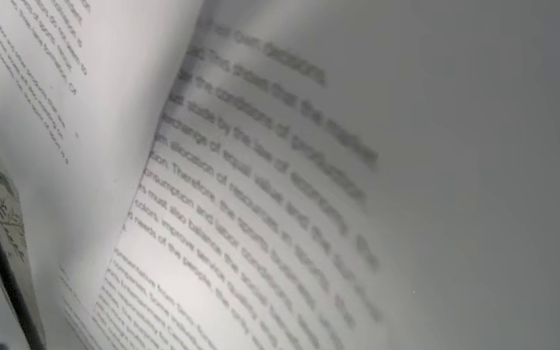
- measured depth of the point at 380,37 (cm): 7
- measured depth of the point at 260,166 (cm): 10
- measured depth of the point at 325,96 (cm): 8
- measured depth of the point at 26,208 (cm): 21
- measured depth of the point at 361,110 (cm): 8
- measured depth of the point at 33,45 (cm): 15
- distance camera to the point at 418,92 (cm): 7
